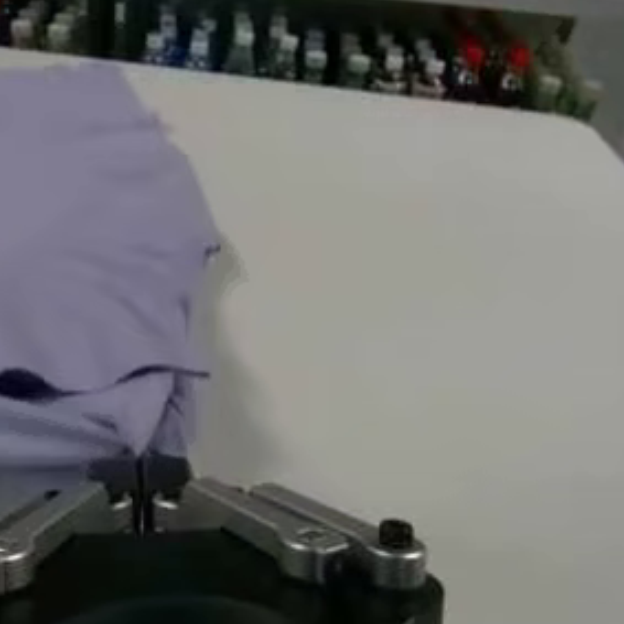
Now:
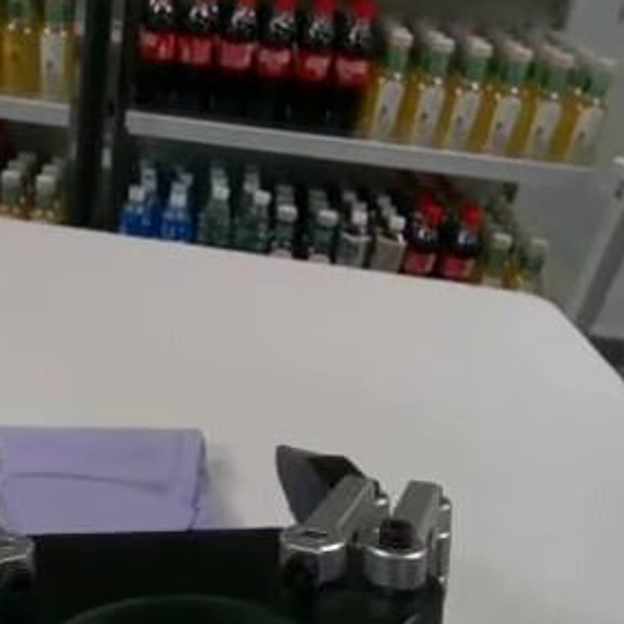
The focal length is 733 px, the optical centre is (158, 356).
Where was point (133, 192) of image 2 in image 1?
[151, 40]
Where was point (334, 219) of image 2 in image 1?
[366, 65]
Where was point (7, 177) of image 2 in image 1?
[18, 26]
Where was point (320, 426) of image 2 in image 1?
[319, 246]
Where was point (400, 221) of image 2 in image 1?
[438, 66]
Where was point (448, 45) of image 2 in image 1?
out of view
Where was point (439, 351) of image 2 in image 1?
[458, 174]
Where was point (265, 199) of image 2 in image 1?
[293, 44]
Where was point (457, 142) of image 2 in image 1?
out of view
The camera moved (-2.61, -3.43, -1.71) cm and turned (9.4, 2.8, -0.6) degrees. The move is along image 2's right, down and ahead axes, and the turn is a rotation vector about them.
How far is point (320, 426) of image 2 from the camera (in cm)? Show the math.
In image 1: (319, 246)
Lens distortion: small
With the camera's turn undone = (319, 246) rotated by (-9.4, -2.8, 0.6) degrees = (281, 369)
Shift in y = 369 - 426 = -57 px
Pixels from centre = 369 - 356 = 13 px
Depth = (focal length * move down - pixels from centre * move ahead) / shift = (733 * (-3.43) - 13 * (-1.71)) / (-57) = (-2514.19 - (-22.23)) / (-57) = -2491.96 / (-57) = 43.7 cm
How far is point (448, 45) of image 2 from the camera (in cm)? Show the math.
In image 1: out of view, so can't triangulate
Depth ~ 129.0 cm
